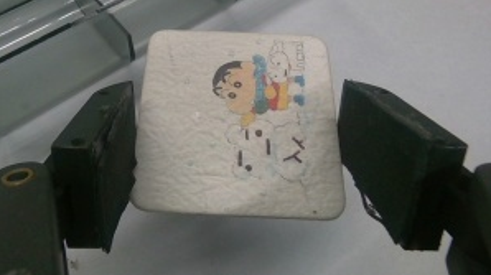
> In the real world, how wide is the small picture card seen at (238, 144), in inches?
About 2.0 inches across.
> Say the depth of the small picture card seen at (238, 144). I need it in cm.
Depth: 9.0 centimeters.
